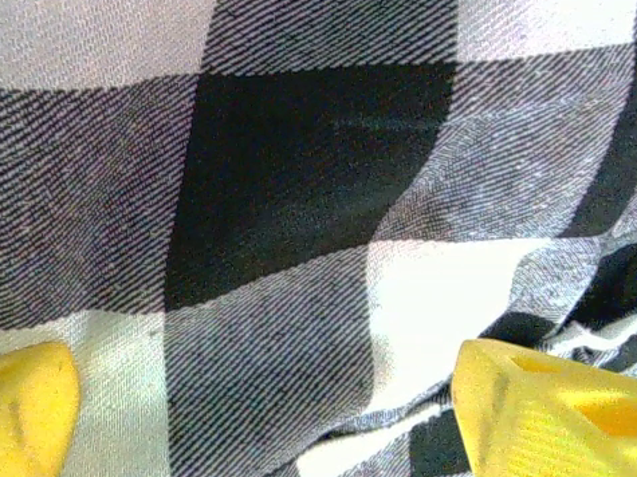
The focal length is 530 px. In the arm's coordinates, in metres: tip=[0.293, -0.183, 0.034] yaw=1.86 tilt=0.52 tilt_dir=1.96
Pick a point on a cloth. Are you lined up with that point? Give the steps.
Cloth: at (256, 126)
Where the gripper would land: (259, 368)
Gap right in the image: about 0.004 m
Gap up in the image: about 0.043 m
Image right, in the arm's axes = (cos(yaw), sin(yaw)) = (cos(1.86), sin(1.86)) = (-0.285, 0.958)
Image up, in the arm's axes = (-sin(yaw), cos(yaw)) = (-0.958, -0.285)
Move = gap right * image right + gap up * image up = 0.004 * (-0.285, 0.958) + 0.043 * (-0.958, -0.285) = (-0.042, -0.008) m
Goal = tip + move = (0.293, -0.183) + (-0.042, -0.008) = (0.251, -0.191) m
Length of the move = sqrt((-0.042)^2 + (-0.008)^2) = 0.043 m
Lined up (within 0.02 m)? 0.043 >= 0.02, so no
